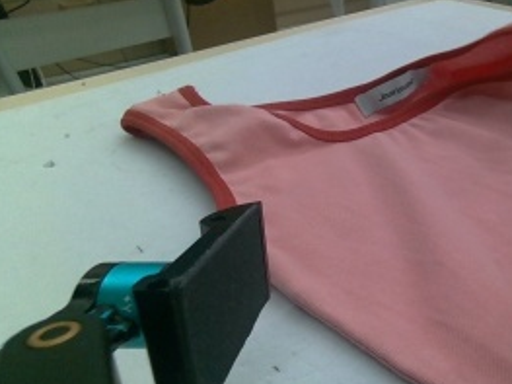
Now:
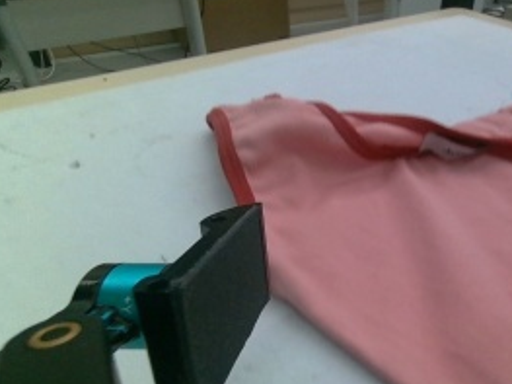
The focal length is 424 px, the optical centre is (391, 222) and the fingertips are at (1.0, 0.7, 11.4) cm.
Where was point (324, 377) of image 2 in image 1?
[304, 352]
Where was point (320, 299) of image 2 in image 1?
[297, 276]
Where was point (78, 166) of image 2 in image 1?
[53, 166]
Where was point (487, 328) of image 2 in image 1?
[472, 295]
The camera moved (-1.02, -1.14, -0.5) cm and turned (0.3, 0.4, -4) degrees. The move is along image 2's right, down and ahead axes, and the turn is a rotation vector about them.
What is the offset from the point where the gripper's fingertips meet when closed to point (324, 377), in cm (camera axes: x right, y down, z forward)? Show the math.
Same point in image 1: (304, 352)
Lens distortion: small
Without the rotation = (304, 352) rotated by (-0.3, -0.4, 4) degrees = (292, 348)
Shift in x = 292 - 324 = -32 px
Pixels from centre = 292 - 391 = -99 px
Depth = (focal length · move right - pixels from centre · move ahead) / shift = (424 · (-1.02) - (-99) · (-0.5)) / (-32) = (-432.48 - 49.5) / (-32) = -481.98 / (-32) = 15.1 cm
Right of the camera = (x - centre x) · depth / focal length = (324 - 391) · 15.1 / 424 = -2.4 cm
Down from the camera = (y - centre y) · depth / focal length = (377 - 222) · 15.1 / 424 = 5.5 cm
From the fingertips = (right, down, depth) - fingertips = (-2.4, 5.5, 15.1) - (1.0, 0.7, 11.4) = (-3.4, 4.8, 3.7) cm
Between the fingers? no
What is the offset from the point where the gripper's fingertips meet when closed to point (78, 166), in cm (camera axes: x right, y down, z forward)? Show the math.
Same point in image 1: (53, 166)
Lens distortion: small
Without the rotation = (53, 166) rotated by (-0.3, -0.4, 4) degrees = (53, 144)
Shift in x = 53 - 78 = -25 px
Pixels from centre = 53 - 391 = -338 px
Depth = (focal length · move right - pixels from centre · move ahead) / shift = (424 · (-1.02) - (-338) · (-0.5)) / (-25) = (-432.48 - 169) / (-25) = -601.48 / (-25) = 24.1 cm
Right of the camera ≈ -18.0 cm
Down from the camera ≈ -3.2 cm
From the fingertips = (right, down, depth) - fingertips = (-18.0, -3.2, 24.1) - (1.0, 0.7, 11.4) = (-19.0, -3.9, 12.7) cm
Between the fingers? no
